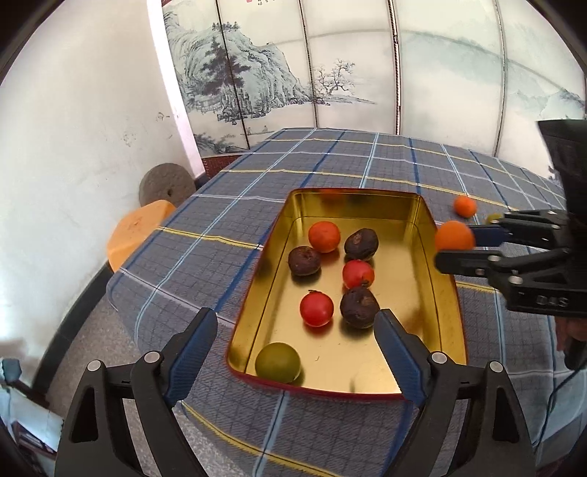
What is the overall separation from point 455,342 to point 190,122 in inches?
73.44

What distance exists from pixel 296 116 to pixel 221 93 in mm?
546

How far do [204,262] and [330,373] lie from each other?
212 mm

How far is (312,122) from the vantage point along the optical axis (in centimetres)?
113.5

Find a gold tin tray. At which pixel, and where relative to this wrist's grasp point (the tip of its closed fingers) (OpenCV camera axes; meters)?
[445,323], offset (0.135, 0.032, 0.031)

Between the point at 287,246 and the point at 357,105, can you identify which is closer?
the point at 287,246

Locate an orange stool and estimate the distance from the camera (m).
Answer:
(137, 229), 0.703 m

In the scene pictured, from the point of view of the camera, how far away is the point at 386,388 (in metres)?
0.151

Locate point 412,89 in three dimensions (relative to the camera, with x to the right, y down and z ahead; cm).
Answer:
(48.7, -65.8, 67.0)

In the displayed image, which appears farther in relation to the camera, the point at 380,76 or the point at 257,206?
the point at 380,76

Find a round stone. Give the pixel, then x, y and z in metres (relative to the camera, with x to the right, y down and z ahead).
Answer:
(167, 181), at (-0.913, -0.481, 1.388)

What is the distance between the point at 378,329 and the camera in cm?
10.6

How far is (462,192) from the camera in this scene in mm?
333

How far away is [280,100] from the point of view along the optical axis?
110.2 centimetres

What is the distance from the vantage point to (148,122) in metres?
1.165

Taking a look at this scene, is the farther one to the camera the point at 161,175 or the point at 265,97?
the point at 161,175

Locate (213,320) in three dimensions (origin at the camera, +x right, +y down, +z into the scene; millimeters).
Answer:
(-41, 36, 106)

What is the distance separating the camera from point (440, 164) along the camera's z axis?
0.423 meters

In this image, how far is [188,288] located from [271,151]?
43.5cm

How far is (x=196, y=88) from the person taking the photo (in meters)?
1.167

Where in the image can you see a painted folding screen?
[330,66]
